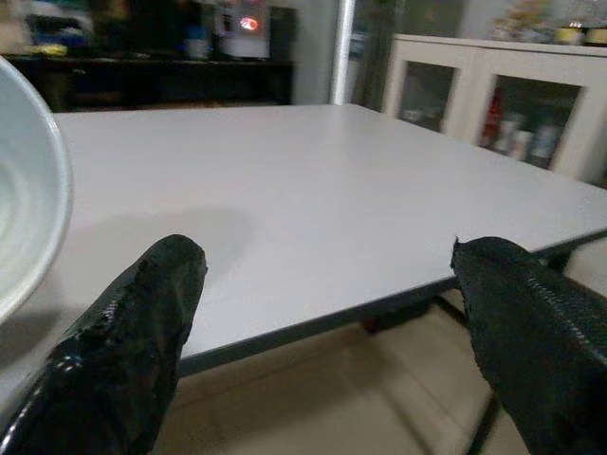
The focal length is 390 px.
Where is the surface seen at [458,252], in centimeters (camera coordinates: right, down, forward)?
(3.9, 0.7, 9.7)

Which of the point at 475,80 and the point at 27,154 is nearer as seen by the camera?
the point at 27,154

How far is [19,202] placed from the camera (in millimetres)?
204

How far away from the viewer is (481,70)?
3.310 ft

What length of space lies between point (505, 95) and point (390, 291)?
0.948m

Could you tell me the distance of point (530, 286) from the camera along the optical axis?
71 mm

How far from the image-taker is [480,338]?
0.088 metres

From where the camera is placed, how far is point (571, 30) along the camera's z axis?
106.1 cm

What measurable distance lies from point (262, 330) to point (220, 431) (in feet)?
2.349

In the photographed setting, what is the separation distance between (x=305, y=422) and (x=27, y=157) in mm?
830

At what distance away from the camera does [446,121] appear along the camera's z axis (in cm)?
112.5

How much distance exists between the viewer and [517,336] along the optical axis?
7.3 cm

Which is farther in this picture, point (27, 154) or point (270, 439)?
point (270, 439)

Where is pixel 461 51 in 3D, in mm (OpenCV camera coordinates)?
(434, -478, 1048)

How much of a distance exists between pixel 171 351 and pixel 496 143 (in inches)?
46.00

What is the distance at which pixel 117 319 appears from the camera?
63 mm

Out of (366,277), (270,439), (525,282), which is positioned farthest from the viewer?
(270,439)

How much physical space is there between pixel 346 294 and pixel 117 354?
0.762ft

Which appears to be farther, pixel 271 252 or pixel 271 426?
pixel 271 426

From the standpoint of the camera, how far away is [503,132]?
1.051m

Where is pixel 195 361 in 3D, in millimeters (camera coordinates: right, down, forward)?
(-64, 80, 227)

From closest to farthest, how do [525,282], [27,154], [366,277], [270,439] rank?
[525,282] → [27,154] → [366,277] → [270,439]

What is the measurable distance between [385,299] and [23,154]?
241mm
